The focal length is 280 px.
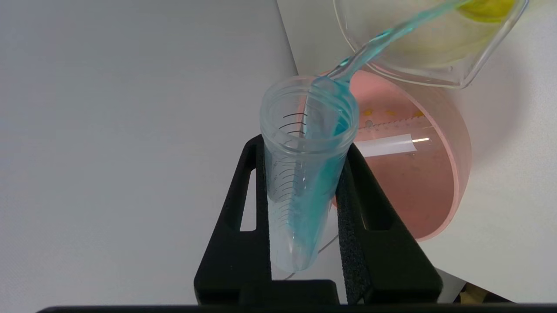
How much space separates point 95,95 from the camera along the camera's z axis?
0.237 metres

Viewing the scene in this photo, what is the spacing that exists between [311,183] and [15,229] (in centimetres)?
25.3

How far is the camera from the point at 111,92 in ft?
0.798

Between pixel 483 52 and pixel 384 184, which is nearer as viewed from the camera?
pixel 483 52

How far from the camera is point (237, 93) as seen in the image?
307mm

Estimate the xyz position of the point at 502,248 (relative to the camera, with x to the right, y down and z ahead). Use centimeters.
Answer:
(19.9, 8.2, 24.3)

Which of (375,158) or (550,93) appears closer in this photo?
(550,93)

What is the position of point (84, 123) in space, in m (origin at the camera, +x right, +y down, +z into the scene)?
(-0.162, -0.026, 0.236)

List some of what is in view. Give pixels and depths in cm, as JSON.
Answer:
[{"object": "blue tube", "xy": [305, 182], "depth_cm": 10.8}]

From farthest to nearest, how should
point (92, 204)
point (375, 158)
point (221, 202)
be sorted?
point (221, 202) → point (375, 158) → point (92, 204)

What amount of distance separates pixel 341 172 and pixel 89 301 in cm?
27.6

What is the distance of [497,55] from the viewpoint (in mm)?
185

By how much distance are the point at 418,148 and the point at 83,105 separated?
10.87 inches

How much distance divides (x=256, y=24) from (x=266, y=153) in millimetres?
246

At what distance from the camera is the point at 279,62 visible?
33.1 centimetres

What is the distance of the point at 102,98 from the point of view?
0.788 feet

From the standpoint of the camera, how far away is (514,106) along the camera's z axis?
19.0 centimetres

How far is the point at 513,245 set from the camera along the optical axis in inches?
9.23
